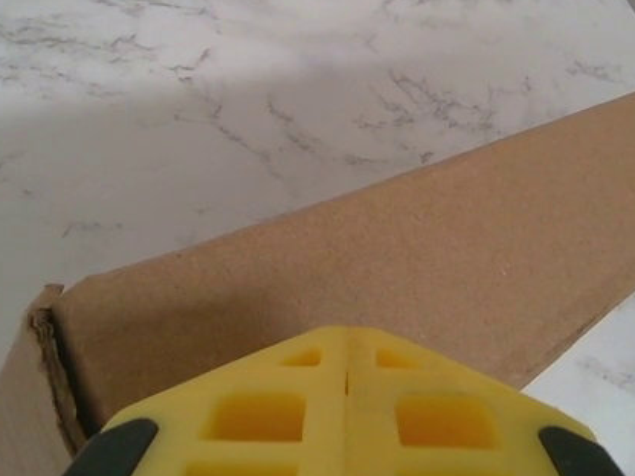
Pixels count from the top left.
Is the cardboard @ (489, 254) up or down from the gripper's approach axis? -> Down
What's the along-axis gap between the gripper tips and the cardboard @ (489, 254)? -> 2.4 inches
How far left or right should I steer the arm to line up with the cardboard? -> Right by 1.5 inches
